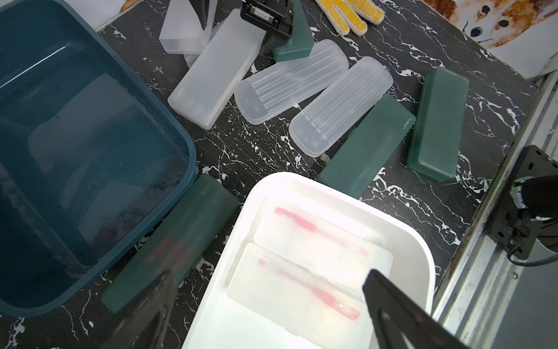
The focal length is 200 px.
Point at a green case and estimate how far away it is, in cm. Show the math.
Pixel: (355, 165)
Edge pixels: (350, 135), (385, 162)
Apparent span = √((385 − 350)² + (162 − 135)²) = 44 px
Real span ≈ 7.0 cm
Distance from the camera = focal length × real span / apparent span = 200 × 7.0 / 44 = 31.8 cm
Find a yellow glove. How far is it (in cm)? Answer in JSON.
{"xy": [370, 12], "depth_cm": 40.0}
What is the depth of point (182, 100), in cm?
29.1
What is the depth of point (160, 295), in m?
0.080
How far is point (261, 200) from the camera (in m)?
0.283
